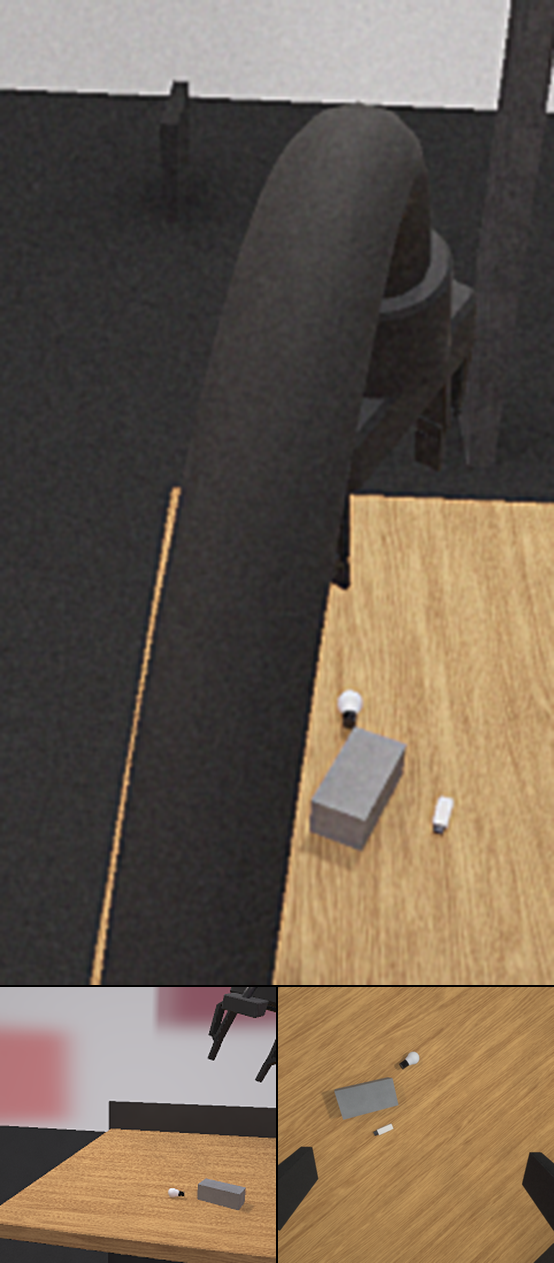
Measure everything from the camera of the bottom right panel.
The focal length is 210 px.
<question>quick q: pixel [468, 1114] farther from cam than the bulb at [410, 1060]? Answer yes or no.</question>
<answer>yes</answer>
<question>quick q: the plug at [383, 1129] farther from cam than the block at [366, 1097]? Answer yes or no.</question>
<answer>yes</answer>
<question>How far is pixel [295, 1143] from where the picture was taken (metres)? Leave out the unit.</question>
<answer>0.330</answer>
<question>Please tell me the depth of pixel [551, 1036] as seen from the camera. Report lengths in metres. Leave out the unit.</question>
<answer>0.441</answer>
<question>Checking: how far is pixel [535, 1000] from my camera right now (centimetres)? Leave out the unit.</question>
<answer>40.7</answer>
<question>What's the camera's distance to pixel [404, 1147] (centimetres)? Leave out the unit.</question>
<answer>39.3</answer>
